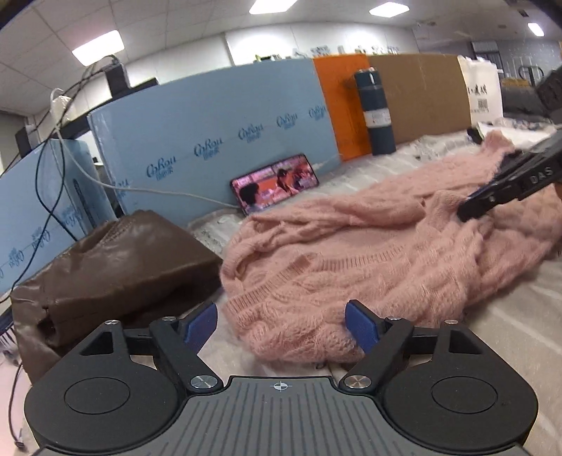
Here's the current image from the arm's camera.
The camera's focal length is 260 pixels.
The point at <385, 173> sits 41.1 centimetres from the camera.
Between the point at <84, 254> and the point at <420, 306>, the one more in the foreground is the point at <420, 306>.
Measured in 3D, the distance from the point at <436, 48> to the point at <84, 254> is 675.8 centimetres.
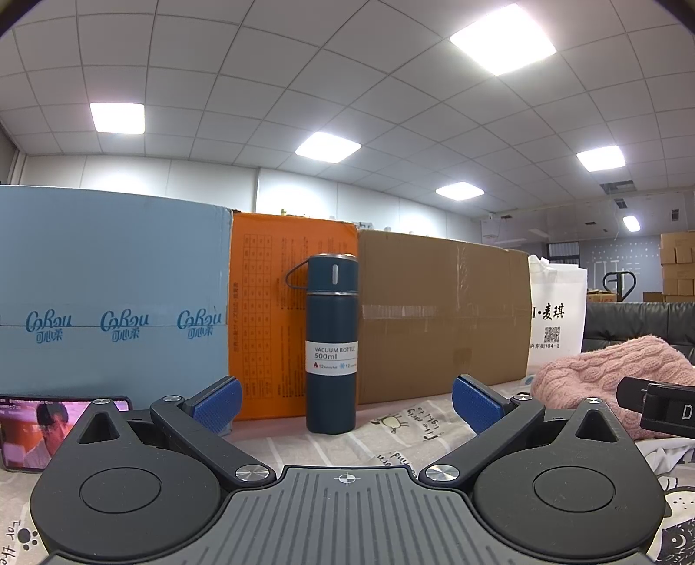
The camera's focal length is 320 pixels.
The point at <210, 117> sits 255.5 centimetres from the camera.
Between the point at <297, 441> and the point at <456, 108>, the one more in the foreground is the point at <297, 441>.
Measured in 3D, the distance from the point at <210, 117> to the point at <266, 228> is 295.0 centimetres.
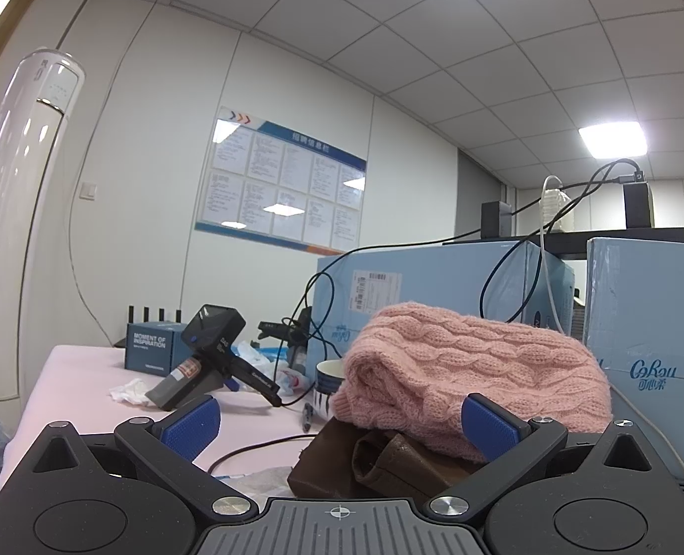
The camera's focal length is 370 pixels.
The point at <433, 367> sits 27.7 centimetres from the camera.
Between the point at <515, 141> and the point at <604, 486>, the one more in the foreground is the point at <604, 486>.
Measured in 3D, the distance from the point at <604, 486> to the point at <515, 141> is 364.4 centimetres.
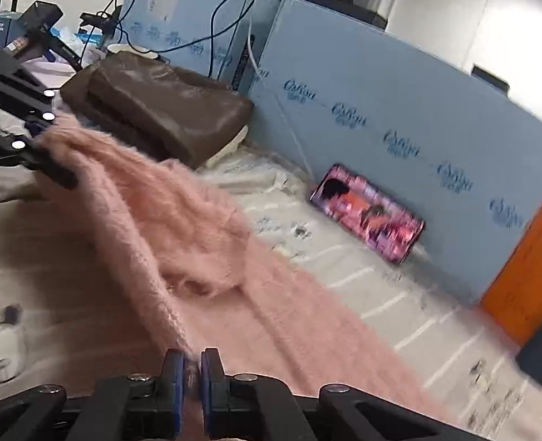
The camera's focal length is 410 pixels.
The point at <133, 103> sits 49.1 centimetres from the camera.
Between the point at <422, 15> and the point at <151, 63>, the one more in the foreground is the point at <151, 63>.
Measured in 3D, the distance from the point at <481, 171> to the point at <133, 103> is 45.4 centimetres.
